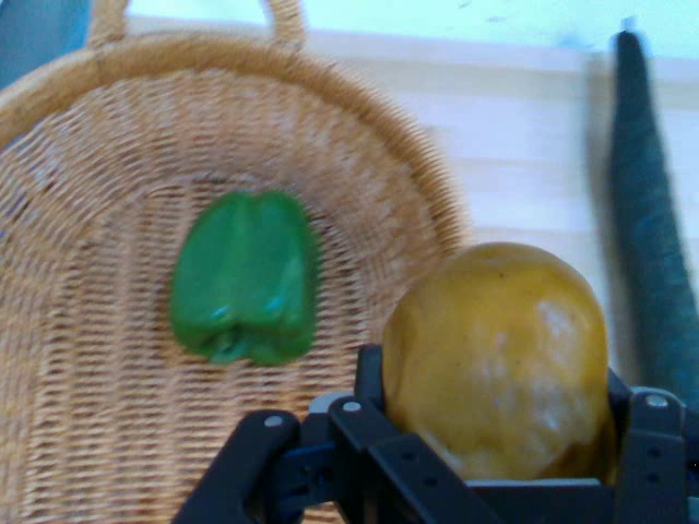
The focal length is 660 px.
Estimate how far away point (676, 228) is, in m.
0.38
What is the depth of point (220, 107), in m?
0.38
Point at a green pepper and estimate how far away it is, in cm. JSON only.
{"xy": [246, 278], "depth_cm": 30.5}
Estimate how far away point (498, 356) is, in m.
0.14
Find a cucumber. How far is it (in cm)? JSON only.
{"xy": [651, 207], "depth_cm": 38.4}
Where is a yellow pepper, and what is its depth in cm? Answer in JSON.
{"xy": [497, 355], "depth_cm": 13.8}
